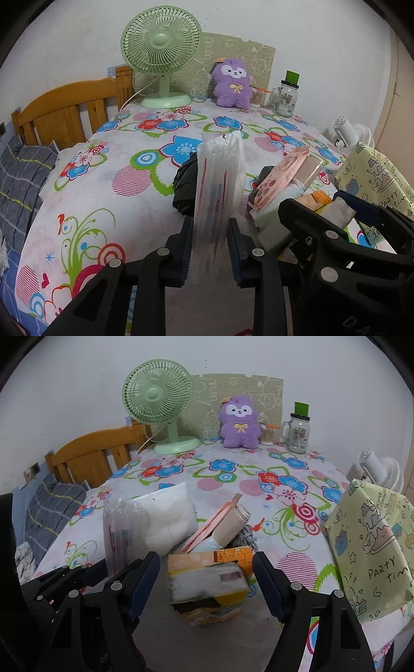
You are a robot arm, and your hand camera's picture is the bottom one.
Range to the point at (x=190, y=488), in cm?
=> 31.3 centimeters, roughly.
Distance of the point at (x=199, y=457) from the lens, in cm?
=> It's roughly 44.7 centimeters from the lens.
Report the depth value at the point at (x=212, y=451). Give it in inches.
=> About 18.8 inches from the camera.
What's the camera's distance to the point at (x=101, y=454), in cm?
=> I'd estimate 67.4 centimeters.
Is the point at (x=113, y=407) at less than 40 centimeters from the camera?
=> No
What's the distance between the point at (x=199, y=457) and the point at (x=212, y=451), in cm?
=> Approximately 5.6 centimeters.
